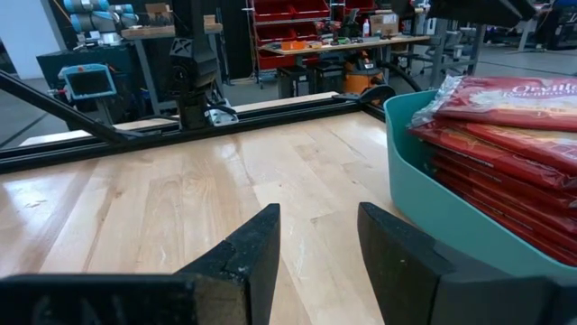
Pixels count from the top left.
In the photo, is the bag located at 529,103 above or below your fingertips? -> above
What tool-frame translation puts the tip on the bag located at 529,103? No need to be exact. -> right 21 centimetres / up 1 centimetre / forward 18 centimetres
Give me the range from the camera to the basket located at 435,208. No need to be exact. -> 26 centimetres
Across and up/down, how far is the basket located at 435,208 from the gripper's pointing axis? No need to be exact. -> right 12 centimetres / down 7 centimetres
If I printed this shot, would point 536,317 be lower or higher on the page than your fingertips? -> lower
